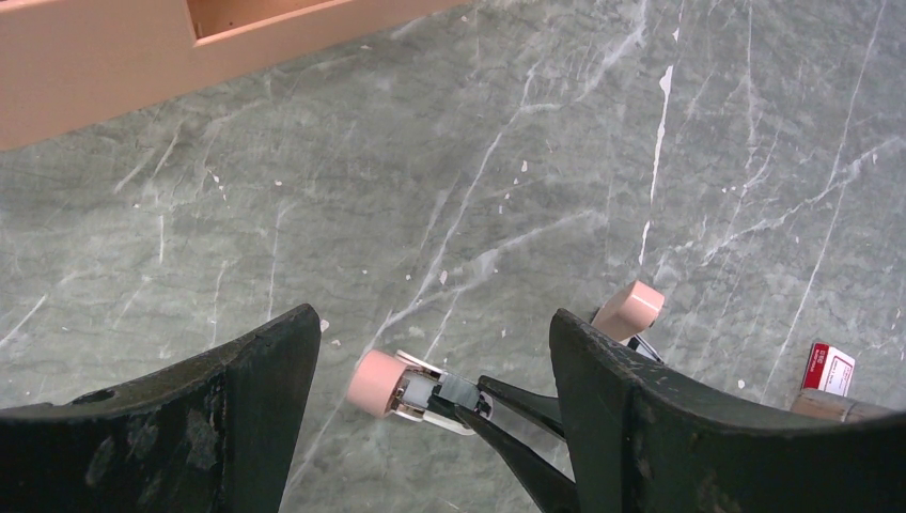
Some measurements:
- How wide should I open the fingers to get around the red-and-white staple box?
- 3.8 cm
- please estimate depth for the grey marbled table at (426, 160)
- 24.9 cm
